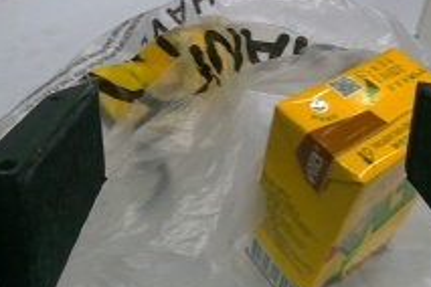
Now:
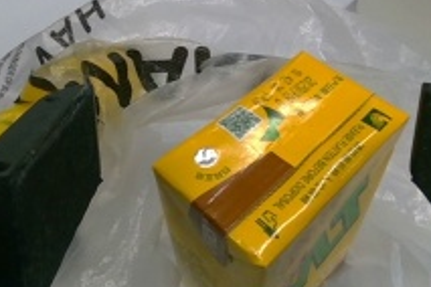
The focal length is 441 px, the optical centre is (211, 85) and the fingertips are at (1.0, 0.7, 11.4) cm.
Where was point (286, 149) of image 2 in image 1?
[381, 110]
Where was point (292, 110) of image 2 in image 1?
[386, 85]
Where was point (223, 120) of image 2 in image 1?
[332, 83]
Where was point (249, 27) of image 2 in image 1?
[333, 33]
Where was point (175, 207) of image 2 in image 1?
[285, 143]
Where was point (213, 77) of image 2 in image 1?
[313, 59]
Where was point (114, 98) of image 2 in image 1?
[232, 61]
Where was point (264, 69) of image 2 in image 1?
[354, 59]
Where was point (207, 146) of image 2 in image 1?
[319, 98]
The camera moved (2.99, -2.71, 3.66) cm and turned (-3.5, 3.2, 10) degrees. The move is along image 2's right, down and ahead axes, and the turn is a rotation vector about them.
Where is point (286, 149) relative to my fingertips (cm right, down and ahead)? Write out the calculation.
In image 1: (381, 110)
Lens distortion: small
Without the rotation = (381, 110) rotated by (3.5, -3.2, -10) degrees = (353, 56)
Shift in y = 56 - 149 = -93 px
Pixels from centre = 56 - 85 = -29 px
Depth = (focal length * move down - pixels from centre * move ahead) / shift = (441 * (-2.71) - (-29) * 3.66) / (-93) = (-1195.11 - (-106.14)) / (-93) = -1088.97 / (-93) = 11.7 cm
Right of the camera = (x - centre x) * depth / focal length = (286 - 211) * 11.7 / 441 = 2.0 cm
Down from the camera = (y - centre y) * depth / focal length = (149 - 85) * 11.7 / 441 = 1.7 cm
Offset = (right, down, depth) - fingertips = (2.0, 1.7, 11.7) - (1.0, 0.7, 11.4) = (1.0, 1.0, 0.3) cm
Is that point where the fingertips would close? maybe
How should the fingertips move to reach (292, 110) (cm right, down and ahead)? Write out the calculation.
In image 1: (386, 85)
Lens distortion: small
Without the rotation = (386, 85) rotated by (3.5, -3.2, -10) degrees = (354, 31)
Shift in y = 31 - 110 = -79 px
Pixels from centre = 31 - 85 = -54 px
Depth = (focal length * move down - pixels from centre * move ahead) / shift = (441 * (-2.71) - (-54) * 3.66) / (-79) = (-1195.11 - (-197.64)) / (-79) = -997.47 / (-79) = 12.6 cm
Right of the camera = (x - centre x) * depth / focal length = (292 - 211) * 12.6 / 441 = 2.3 cm
Down from the camera = (y - centre y) * depth / focal length = (110 - 85) * 12.6 / 441 = 0.7 cm
Offset = (right, down, depth) - fingertips = (2.3, 0.7, 12.6) - (1.0, 0.7, 11.4) = (1.3, 0.0, 1.2) cm
Is that point where the fingertips would close? maybe
